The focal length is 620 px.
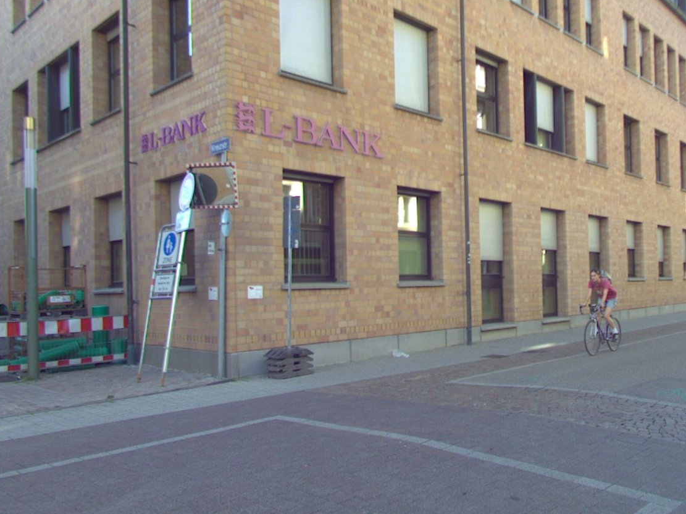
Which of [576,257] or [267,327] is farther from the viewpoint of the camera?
[576,257]

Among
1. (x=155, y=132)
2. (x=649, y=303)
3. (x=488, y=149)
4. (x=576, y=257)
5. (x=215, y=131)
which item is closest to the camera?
(x=215, y=131)

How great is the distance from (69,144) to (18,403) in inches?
335

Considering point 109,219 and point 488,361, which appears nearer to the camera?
point 488,361

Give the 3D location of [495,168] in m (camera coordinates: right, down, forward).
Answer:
(3.97, -2.23, 15.68)

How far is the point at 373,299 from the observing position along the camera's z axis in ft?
40.9

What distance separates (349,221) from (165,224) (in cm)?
361

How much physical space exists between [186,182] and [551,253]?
12.2m

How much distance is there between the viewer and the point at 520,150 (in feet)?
54.2

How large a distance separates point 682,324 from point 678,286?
638cm

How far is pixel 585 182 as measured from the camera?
1906 centimetres

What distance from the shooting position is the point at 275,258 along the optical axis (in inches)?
430

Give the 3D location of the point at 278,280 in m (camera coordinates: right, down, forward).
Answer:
(-1.10, 0.41, 10.94)

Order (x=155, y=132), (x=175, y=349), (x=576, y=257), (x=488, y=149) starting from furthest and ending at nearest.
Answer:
(x=576, y=257) → (x=488, y=149) → (x=155, y=132) → (x=175, y=349)

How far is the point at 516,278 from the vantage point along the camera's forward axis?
1611 centimetres

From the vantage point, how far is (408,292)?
1320 centimetres

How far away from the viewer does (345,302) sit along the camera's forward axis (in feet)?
39.3

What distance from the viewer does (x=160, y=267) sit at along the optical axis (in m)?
10.4

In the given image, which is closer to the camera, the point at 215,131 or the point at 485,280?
the point at 215,131

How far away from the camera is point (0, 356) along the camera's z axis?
14553 mm

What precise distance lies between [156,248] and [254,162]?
2.99m

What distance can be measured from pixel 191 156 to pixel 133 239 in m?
3.29

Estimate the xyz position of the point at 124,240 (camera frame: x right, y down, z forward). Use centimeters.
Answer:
(-448, -31, 1328)
